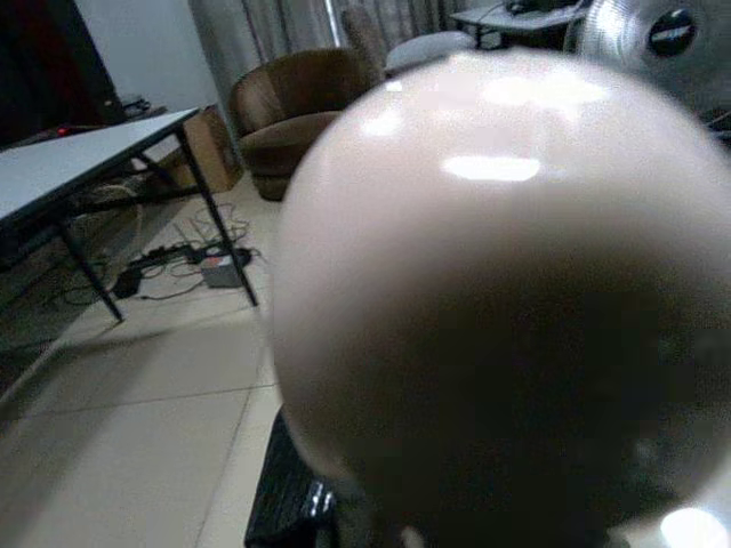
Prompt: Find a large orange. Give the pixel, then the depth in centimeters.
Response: I'd need a view that shows the large orange, and this one doesn't.

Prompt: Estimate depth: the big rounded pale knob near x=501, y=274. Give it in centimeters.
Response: 6 centimetres

